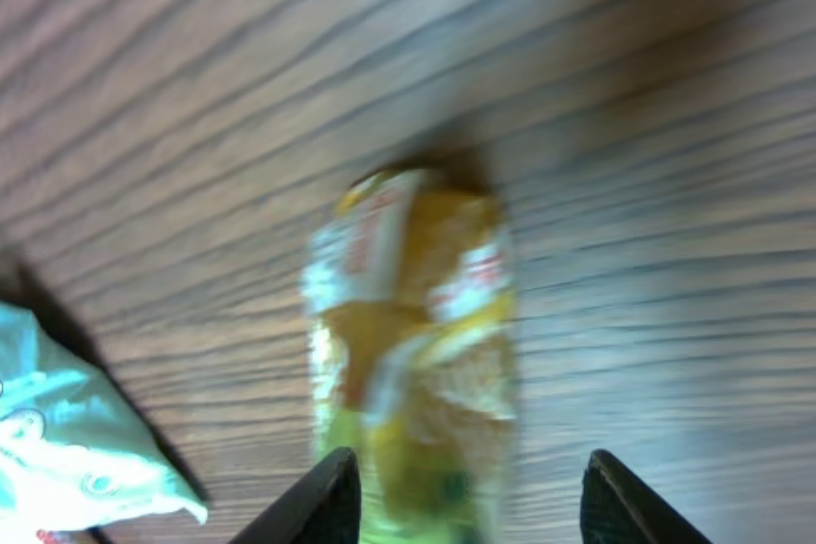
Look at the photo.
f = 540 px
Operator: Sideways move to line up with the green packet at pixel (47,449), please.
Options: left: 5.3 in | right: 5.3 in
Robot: left: 5.3 in
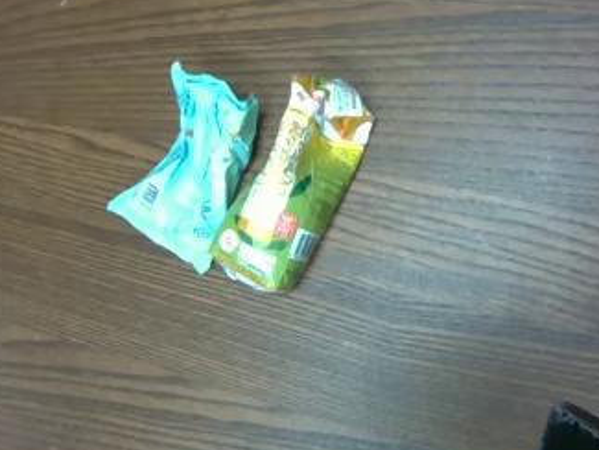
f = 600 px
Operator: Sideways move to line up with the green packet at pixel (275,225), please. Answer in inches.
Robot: right: 0.6 in
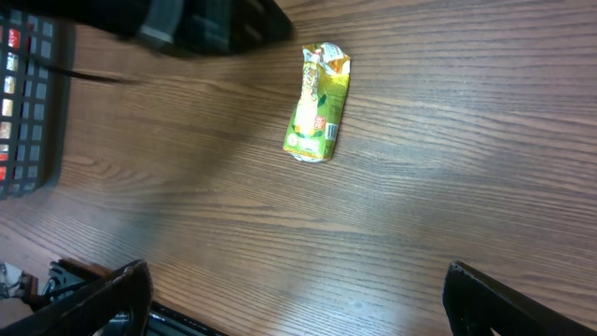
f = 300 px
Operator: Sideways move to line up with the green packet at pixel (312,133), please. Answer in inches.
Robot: right: 0.7 in
